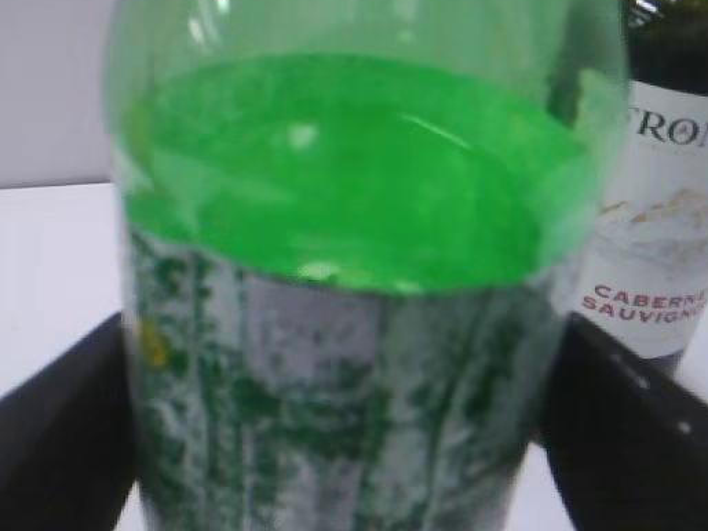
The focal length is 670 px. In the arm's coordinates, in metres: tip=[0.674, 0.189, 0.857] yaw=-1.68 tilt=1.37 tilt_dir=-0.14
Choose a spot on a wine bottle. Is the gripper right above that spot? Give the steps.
Wine bottle: at (689, 145)
Going straight down, the gripper lands: below the picture
Error right in the picture ~ 0.088 m
Error up in the picture ~ 0.070 m
Picture right, in the arm's axes = (cos(yaw), sin(yaw)) = (cos(-1.68), sin(-1.68)) = (-0.109, -0.994)
Picture up, in the arm's axes = (-sin(yaw), cos(yaw)) = (0.994, -0.109)
Move = error right * picture right + error up * picture up = 0.088 * (-0.109, -0.994) + 0.070 * (0.994, -0.109) = (0.060, -0.095) m
New position = tip + move = (0.674, 0.189) + (0.060, -0.095) = (0.734, 0.094) m
Distance to move = sqrt(0.060**2 + (-0.095)**2) = 0.112 m
Lined up (within 0.02 m)? 0.112 >= 0.02, so no
